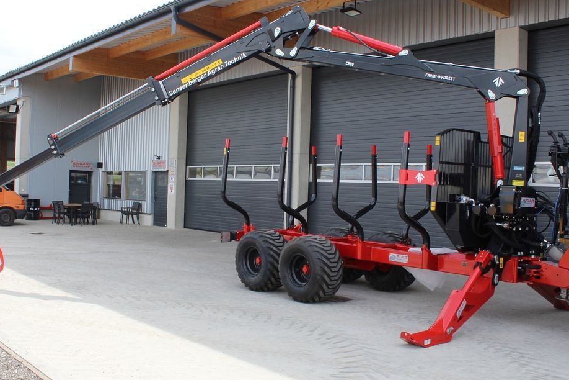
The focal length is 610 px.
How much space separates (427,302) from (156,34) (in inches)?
450

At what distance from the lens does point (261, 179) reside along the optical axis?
1719 cm

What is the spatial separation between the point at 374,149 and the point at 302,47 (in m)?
2.14

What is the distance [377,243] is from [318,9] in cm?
687

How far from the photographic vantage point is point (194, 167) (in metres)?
19.8

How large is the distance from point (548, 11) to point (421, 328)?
664cm

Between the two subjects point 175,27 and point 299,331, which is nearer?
point 299,331

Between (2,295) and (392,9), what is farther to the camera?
(392,9)

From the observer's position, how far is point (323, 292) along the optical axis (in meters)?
7.69

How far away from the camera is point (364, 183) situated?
562 inches

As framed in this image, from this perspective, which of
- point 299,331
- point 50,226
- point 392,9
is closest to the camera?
point 299,331

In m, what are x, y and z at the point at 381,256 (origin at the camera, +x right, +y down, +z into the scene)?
(1.26, 0.86, 7.95)

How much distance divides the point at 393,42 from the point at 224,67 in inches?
235

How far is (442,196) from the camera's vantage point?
725cm

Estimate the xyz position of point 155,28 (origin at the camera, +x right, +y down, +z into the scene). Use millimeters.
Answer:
(-3417, -4289, 16086)

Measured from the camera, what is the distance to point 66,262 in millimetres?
11107

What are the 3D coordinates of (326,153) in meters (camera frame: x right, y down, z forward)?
(1.06, -0.90, 15.25)

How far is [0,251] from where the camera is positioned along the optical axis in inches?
366

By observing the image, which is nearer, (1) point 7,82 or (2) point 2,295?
(2) point 2,295

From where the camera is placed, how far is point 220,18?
14597 millimetres

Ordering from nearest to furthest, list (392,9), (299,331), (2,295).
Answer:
(299,331) < (2,295) < (392,9)

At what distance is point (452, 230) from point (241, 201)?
11.1 metres

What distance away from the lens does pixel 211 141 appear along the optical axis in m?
19.1
